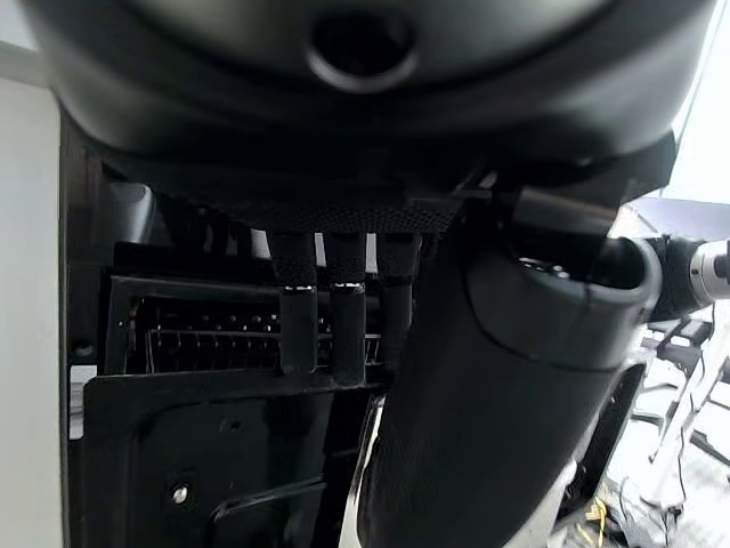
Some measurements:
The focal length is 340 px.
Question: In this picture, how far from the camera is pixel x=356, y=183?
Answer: 6.4 cm, roughly.

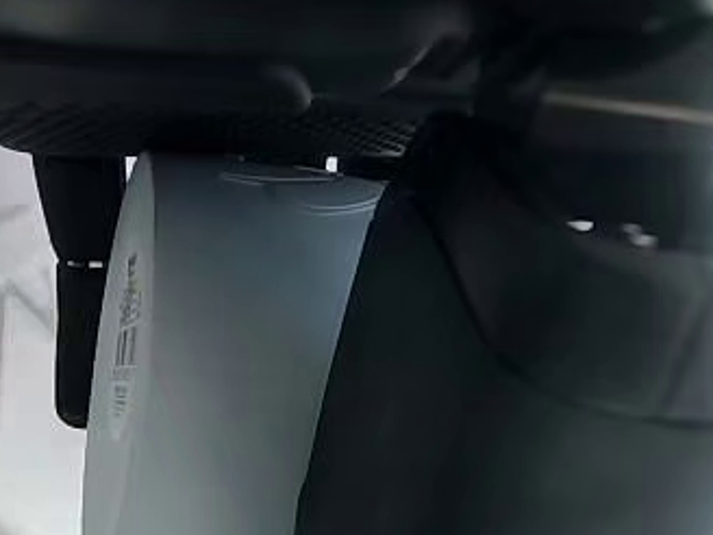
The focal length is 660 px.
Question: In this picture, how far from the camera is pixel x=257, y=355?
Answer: 9.0 cm, roughly.

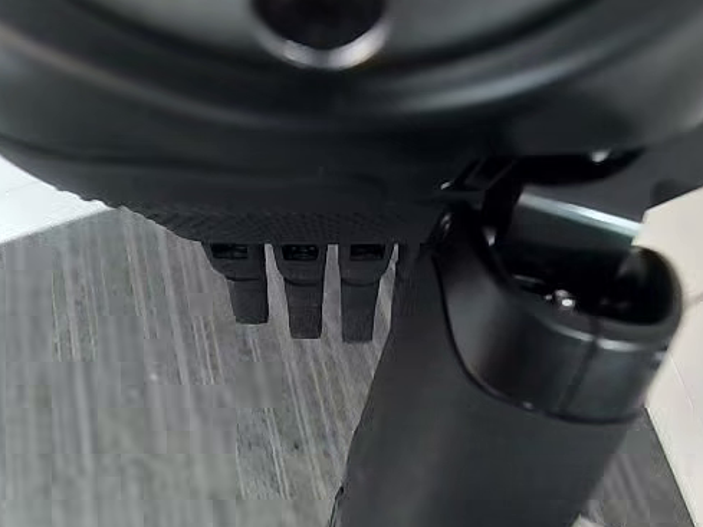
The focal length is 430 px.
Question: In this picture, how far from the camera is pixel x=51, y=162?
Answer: 6.0 cm, roughly.

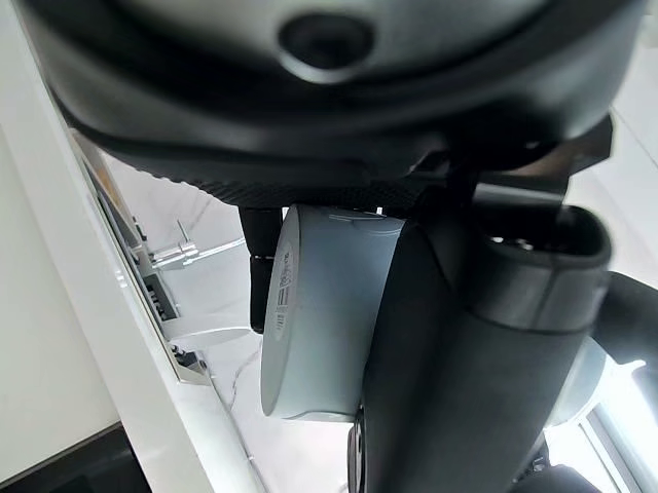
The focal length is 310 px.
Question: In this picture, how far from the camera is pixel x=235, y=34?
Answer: 4.6 cm, roughly.

